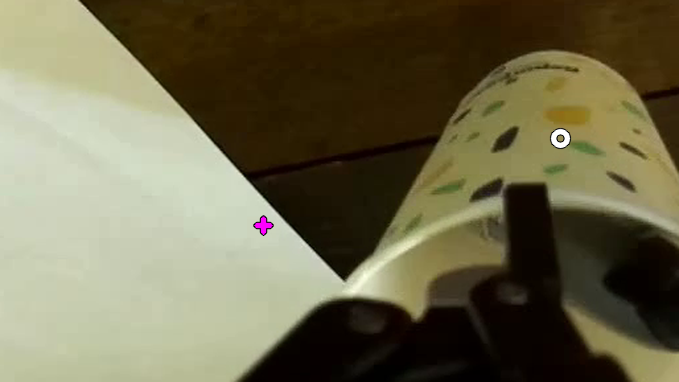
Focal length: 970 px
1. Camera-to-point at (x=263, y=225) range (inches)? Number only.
12.7
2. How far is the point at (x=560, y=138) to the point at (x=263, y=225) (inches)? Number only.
5.7
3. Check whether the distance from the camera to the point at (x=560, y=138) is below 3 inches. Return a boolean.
false
